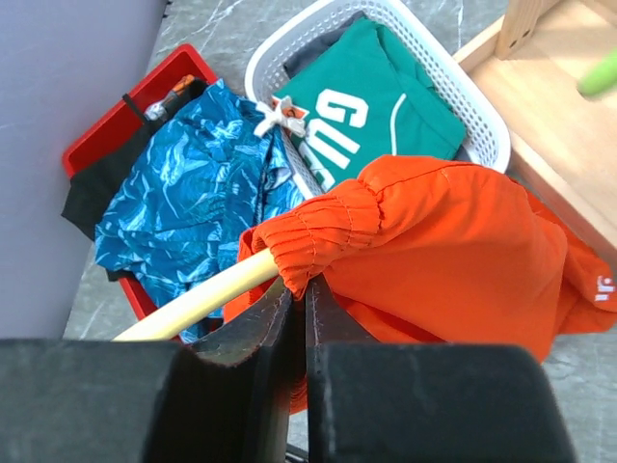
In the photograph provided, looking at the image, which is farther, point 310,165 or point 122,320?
point 122,320

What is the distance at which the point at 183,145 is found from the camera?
51.2cm

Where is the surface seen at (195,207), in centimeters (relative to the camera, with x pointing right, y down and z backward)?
(-15.8, -2.9, -49.6)

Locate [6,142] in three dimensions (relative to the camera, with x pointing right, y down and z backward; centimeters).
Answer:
(-45.3, -12.8, -54.7)

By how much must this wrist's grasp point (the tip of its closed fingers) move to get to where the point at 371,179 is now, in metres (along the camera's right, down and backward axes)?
(0.028, -0.039, -0.004)

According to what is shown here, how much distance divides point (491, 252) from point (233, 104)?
0.40 m

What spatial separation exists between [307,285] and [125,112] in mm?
618

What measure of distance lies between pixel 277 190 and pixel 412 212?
36.1 centimetres

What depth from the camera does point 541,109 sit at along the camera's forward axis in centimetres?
49.9

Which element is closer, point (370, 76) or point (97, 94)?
point (370, 76)

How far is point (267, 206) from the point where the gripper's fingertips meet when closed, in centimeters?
35.8

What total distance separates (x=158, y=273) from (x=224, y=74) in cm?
36.5

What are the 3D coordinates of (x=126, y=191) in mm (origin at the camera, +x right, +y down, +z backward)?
(-287, -58, -570)

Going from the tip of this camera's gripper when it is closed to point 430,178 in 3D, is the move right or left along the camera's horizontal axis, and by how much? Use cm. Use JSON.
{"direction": "right", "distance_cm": 5.3}

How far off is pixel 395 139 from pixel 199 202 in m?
0.27

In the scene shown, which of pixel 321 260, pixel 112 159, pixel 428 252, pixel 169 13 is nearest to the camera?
pixel 321 260

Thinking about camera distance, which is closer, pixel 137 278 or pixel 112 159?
pixel 137 278

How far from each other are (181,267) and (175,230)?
51mm

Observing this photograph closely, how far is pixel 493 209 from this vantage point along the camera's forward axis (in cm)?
16.8

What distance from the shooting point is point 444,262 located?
17.3cm

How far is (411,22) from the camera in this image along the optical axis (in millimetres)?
486

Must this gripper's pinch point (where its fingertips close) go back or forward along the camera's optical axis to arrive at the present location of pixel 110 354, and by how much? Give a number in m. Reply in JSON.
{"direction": "back", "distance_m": 0.115}

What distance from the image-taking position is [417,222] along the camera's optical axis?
15.2 centimetres

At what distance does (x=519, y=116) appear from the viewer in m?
0.51

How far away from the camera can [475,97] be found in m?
0.44

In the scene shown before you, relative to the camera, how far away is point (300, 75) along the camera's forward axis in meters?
0.55

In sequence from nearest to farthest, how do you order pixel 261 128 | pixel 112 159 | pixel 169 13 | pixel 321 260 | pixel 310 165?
pixel 321 260 → pixel 261 128 → pixel 310 165 → pixel 112 159 → pixel 169 13
